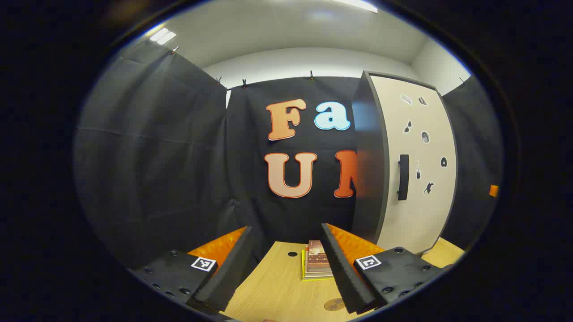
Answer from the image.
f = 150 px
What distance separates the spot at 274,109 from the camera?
roughly 94.8 cm
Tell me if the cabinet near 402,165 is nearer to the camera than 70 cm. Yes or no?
yes
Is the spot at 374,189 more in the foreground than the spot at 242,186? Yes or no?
yes
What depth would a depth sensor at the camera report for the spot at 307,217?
roughly 85.5 cm
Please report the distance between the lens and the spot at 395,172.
roughly 33.6 cm
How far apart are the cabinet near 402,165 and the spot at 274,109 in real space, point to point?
roughly 88.2 cm
